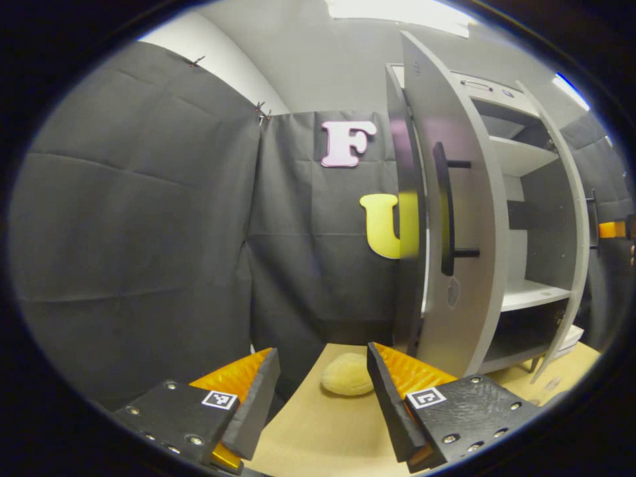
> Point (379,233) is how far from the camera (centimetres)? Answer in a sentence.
The range from the camera to point (379,233) is 84.9 cm.
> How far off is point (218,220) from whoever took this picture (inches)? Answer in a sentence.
The distance between the lens and point (218,220) is 30.4 in.
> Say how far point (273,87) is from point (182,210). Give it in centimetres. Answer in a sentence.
The straight-line distance between point (273,87) and point (182,210) is 281.5 cm.
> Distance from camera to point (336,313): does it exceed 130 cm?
no
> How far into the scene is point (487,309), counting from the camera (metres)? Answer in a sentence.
The camera sees point (487,309) at a depth of 0.132 m.
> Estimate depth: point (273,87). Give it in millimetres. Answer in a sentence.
The distance from the camera to point (273,87) is 2216 mm.
